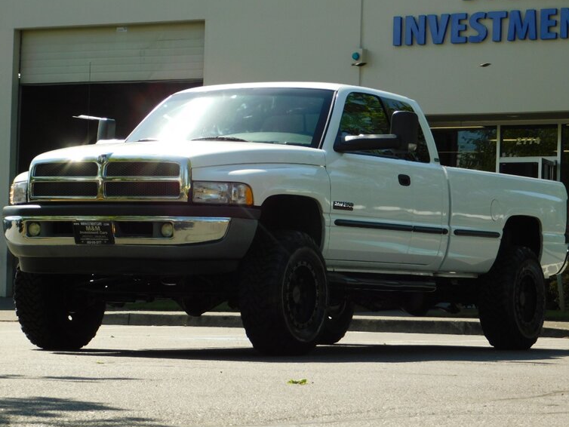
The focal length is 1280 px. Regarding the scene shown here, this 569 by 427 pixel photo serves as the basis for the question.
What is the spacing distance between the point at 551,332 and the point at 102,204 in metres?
8.03

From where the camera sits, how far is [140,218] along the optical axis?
28.1 feet

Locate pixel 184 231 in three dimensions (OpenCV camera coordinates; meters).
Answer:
(-0.66, 0.12, 8.46)

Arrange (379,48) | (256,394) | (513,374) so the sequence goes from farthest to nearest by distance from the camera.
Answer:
(379,48) > (513,374) > (256,394)

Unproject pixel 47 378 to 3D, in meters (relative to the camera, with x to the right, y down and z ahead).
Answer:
(-1.29, 0.90, 7.00)

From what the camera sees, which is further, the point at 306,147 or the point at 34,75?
the point at 34,75

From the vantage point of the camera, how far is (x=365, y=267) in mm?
9936

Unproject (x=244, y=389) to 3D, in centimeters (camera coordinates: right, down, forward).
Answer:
(-21, 90, 652)

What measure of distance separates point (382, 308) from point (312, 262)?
2.15m

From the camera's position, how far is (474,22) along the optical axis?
2162 centimetres

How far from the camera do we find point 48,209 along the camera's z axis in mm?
8944

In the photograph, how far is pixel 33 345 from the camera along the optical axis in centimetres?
1045

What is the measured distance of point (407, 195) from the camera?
10.1m

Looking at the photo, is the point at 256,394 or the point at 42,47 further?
the point at 42,47

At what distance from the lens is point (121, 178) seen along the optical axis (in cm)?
868

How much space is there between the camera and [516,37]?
2133cm

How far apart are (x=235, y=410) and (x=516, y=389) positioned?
1.99m

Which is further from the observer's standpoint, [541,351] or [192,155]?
[541,351]

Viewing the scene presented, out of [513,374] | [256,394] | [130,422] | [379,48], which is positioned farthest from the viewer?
[379,48]

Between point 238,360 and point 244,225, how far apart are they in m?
0.92

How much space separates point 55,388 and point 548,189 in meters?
6.87

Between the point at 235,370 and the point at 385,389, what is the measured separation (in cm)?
126

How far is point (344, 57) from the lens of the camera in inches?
889
